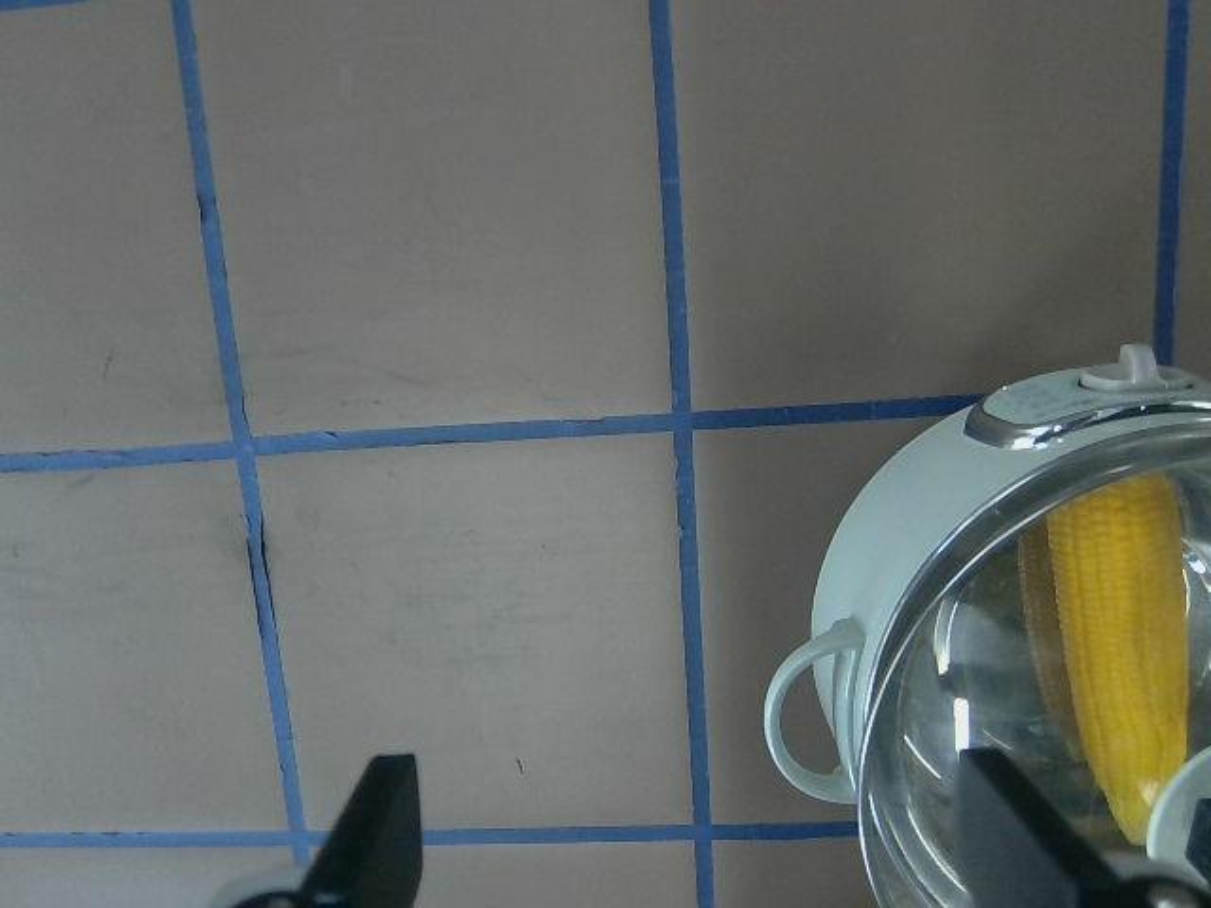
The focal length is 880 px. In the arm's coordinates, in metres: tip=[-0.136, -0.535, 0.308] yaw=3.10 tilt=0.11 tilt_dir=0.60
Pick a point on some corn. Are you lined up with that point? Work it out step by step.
Corn: at (1117, 538)
Spot straight below the gripper: (683, 466)
Error right in the image ≈ 0.180 m
Error up in the image ≈ -0.014 m
Image right, in the arm's axes = (cos(yaw), sin(yaw)) = (cos(3.10), sin(3.10)) = (-0.999, 0.042)
Image up, in the arm's axes = (-sin(yaw), cos(yaw)) = (-0.042, -0.999)
Move = error right × image right + error up × image up = 0.180 × (-0.999, 0.042) + (-0.014) × (-0.042, -0.999) = (-0.179, 0.022) m
New position = tip + move = (-0.136, -0.535) + (-0.179, 0.022) = (-0.315, -0.513) m
Length of the move = √((-0.179)² + 0.022²) = 0.180 m
Lined up (within 0.02 m)? 0.180 ≥ 0.02, so no
